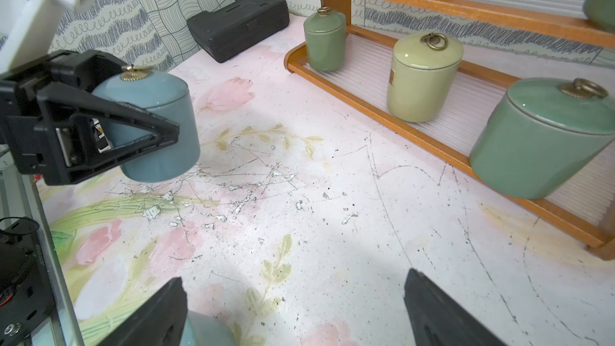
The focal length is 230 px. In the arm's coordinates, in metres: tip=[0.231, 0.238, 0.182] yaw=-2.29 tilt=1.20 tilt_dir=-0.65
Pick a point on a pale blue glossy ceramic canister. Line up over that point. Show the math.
Pale blue glossy ceramic canister: pixel (168, 105)
Where the gripper would land: (323, 338)
Offset right in the image ≈ -0.106 m
Offset up in the image ≈ 0.129 m
Image right, in the arm's axes = (cos(yaw), sin(yaw)) = (cos(-2.29), sin(-2.29)) = (-0.659, -0.752)
Image up, in the arm's axes = (-sin(yaw), cos(yaw)) = (0.752, -0.659)
Move = offset right × image right + offset up × image up = -0.106 × (-0.659, -0.752) + 0.129 × (0.752, -0.659) = (0.167, -0.005) m
Goal = tip + move = (0.231, 0.238) + (0.167, -0.005) = (0.398, 0.233) m
Length of the move = √(0.167² + (-0.005)²) = 0.167 m
Already lined up (within 0.02 m)? 0.167 ≥ 0.02, so no
